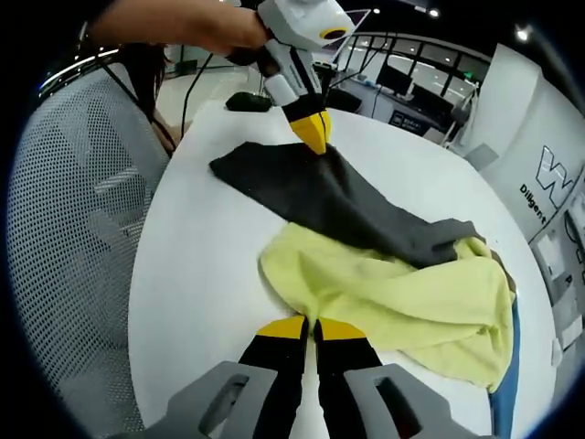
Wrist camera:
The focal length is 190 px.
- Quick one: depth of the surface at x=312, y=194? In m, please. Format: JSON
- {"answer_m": 0.184}
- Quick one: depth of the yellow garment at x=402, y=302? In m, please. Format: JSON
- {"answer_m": 0.112}
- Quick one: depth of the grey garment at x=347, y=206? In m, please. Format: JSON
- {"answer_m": 0.172}
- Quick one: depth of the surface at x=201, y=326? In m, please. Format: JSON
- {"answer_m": 0.102}
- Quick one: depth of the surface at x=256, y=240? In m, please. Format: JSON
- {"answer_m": 0.154}
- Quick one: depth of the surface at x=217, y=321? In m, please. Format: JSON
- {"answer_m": 0.107}
